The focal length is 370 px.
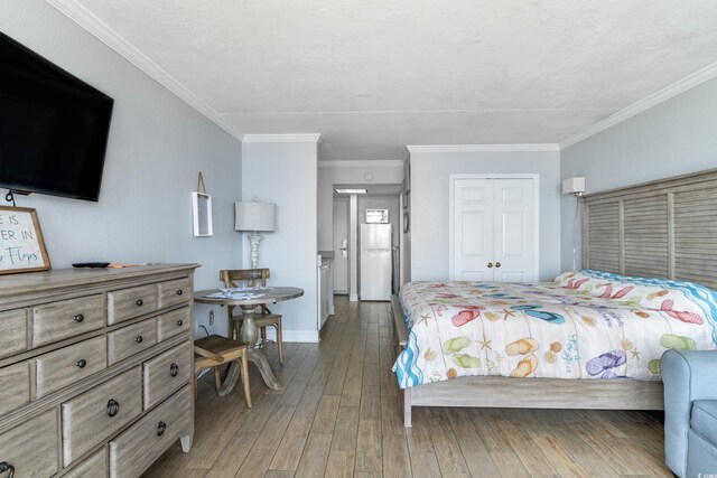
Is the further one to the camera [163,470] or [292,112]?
[292,112]

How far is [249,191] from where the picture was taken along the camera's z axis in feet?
14.1

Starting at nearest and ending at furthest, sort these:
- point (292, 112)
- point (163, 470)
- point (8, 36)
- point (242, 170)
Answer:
point (8, 36) → point (163, 470) → point (292, 112) → point (242, 170)

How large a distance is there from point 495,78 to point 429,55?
659 mm

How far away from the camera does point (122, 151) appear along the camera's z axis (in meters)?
2.26

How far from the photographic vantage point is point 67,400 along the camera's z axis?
128 centimetres

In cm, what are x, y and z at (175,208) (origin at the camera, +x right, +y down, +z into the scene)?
(-142, -23, 285)

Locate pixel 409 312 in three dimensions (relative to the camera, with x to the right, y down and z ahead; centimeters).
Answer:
(38, 55, 276)

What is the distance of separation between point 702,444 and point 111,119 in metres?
3.43

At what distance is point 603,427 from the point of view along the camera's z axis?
7.75ft

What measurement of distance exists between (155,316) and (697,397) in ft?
8.50

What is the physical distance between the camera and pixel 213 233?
3.49m

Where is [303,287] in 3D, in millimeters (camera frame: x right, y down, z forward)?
(-644, 559, 4281)

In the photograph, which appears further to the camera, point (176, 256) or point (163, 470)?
point (176, 256)

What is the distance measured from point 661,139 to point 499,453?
276cm

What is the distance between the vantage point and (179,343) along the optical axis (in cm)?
196

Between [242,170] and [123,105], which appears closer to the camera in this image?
[123,105]

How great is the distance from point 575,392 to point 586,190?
250 cm

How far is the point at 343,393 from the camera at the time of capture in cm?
287

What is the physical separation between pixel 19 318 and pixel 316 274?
3205 millimetres

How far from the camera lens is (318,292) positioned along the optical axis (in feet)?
14.3

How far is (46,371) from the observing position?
120 centimetres

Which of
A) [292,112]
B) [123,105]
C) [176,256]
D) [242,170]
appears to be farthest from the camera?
[242,170]
